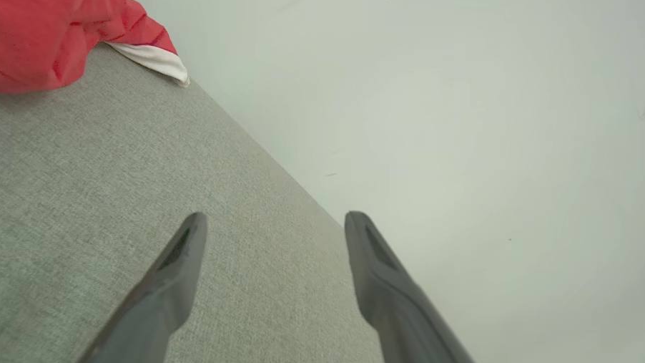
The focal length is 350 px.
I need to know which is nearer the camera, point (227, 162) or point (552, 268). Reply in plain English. Point (227, 162), I think.
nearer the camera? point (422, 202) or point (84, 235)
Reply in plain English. Point (84, 235) is nearer.
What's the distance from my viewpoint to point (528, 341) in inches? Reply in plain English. It's about 39.0 inches away.
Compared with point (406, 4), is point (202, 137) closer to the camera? yes
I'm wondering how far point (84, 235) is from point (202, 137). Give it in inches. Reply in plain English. My estimate is 6.2 inches.
